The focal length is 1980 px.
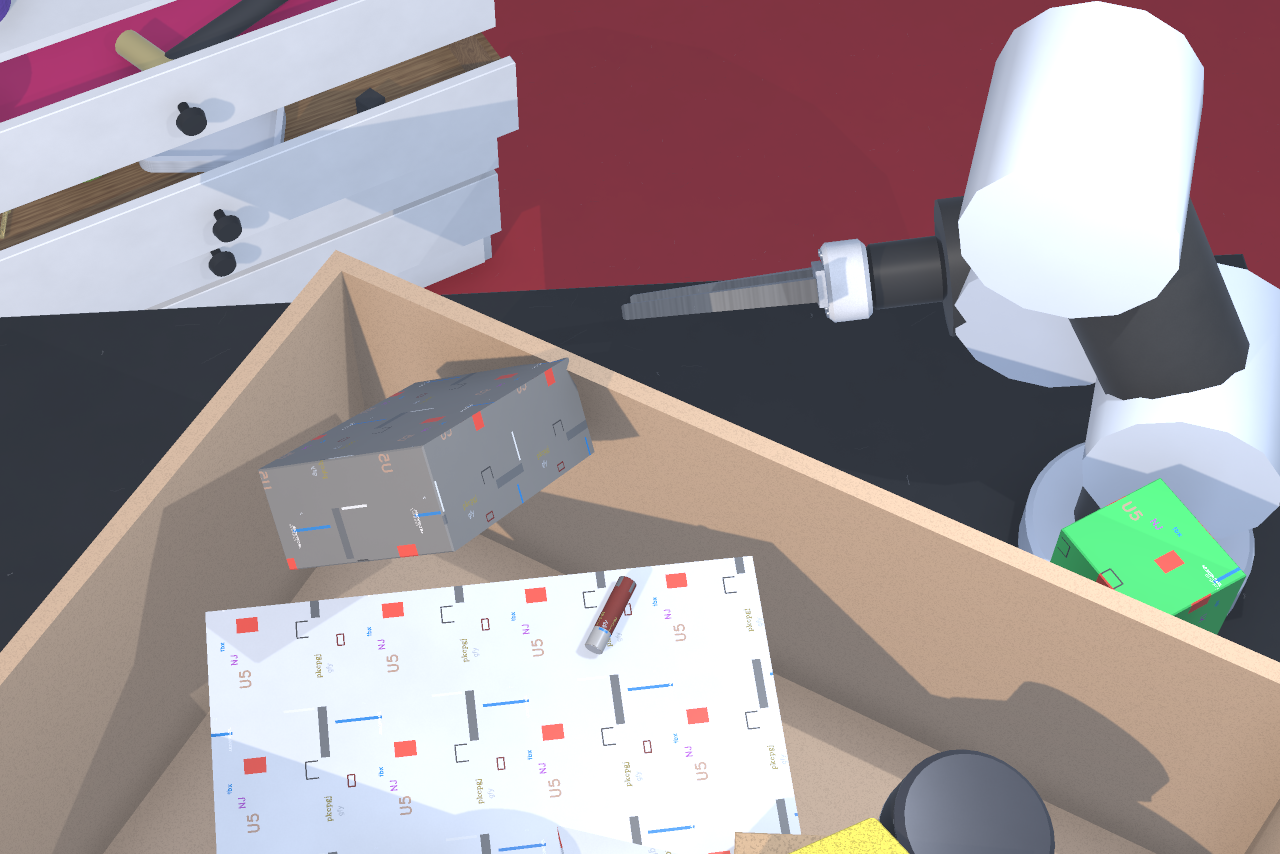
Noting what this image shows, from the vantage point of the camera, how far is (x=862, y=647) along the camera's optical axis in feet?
3.751

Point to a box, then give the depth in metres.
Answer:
(427, 466), 0.957 metres

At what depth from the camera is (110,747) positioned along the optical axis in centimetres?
109.7

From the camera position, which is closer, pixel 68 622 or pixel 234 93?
pixel 68 622

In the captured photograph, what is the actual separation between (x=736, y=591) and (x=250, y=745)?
271 mm

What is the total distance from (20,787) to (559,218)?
4.672 feet

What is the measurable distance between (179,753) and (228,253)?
34.13 inches

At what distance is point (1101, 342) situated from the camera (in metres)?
1.063

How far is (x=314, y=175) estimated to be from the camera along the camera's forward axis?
1890mm

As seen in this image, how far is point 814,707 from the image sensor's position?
3.952 ft

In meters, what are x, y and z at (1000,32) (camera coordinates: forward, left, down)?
(2.557, -0.466, -0.510)

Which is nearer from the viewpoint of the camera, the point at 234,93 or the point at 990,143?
the point at 990,143

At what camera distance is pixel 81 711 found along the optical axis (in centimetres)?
104.9

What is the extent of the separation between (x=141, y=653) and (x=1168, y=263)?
22.89 inches

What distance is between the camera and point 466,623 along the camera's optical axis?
1.062 metres

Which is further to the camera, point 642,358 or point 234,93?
point 234,93

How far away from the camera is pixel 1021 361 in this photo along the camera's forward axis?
1.185 m

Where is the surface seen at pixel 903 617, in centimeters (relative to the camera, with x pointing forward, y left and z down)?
(109.8, -14.6, 10.6)
